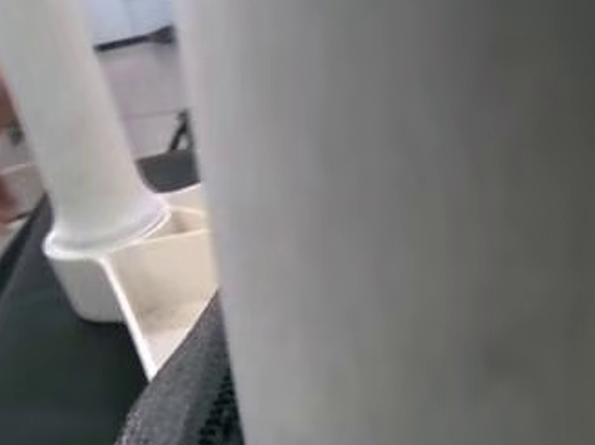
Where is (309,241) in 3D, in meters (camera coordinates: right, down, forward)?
(0.001, 0.001, 0.055)

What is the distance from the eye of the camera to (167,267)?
34.1 cm

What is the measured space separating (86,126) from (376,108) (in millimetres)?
320

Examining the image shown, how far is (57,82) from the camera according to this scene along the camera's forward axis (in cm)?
33.9

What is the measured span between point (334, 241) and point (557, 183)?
16 mm

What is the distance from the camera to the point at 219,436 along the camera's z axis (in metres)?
0.066

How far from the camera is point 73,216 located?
0.361m

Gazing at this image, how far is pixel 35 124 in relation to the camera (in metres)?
0.347

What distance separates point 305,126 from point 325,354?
1.8 cm

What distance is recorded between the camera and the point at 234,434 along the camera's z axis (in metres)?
0.067

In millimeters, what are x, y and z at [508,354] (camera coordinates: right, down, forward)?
(15, 10, 53)

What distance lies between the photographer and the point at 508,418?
0.180ft

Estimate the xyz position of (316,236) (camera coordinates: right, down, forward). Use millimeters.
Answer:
(1, 1, 54)

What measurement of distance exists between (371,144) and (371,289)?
0.036ft

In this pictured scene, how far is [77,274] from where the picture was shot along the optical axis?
35.5cm

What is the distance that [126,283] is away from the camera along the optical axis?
0.338 meters
